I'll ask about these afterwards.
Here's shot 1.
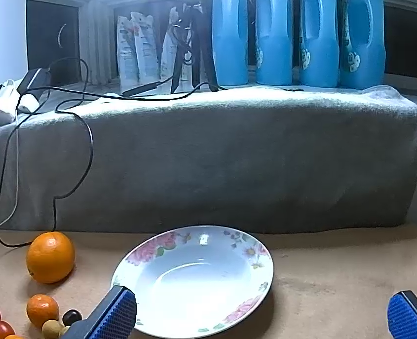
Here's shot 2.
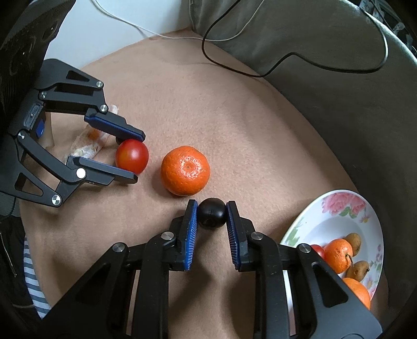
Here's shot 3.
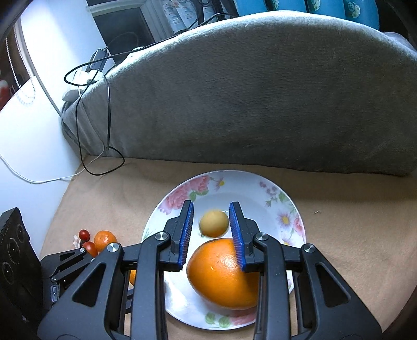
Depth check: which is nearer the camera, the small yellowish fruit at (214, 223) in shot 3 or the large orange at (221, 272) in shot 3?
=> The large orange
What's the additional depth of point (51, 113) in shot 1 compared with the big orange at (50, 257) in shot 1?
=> 102 mm
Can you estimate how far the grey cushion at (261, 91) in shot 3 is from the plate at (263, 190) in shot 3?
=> 104 mm
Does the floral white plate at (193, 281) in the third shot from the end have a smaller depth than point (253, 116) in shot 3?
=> No
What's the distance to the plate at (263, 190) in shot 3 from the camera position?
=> 168 mm
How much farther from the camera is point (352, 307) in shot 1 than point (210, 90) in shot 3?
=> 111 mm
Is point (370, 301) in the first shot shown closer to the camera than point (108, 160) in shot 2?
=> No
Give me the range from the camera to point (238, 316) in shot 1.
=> 247 mm
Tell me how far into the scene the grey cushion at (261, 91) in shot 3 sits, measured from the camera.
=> 135 mm
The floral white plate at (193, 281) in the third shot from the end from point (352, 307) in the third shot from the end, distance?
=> 179 mm
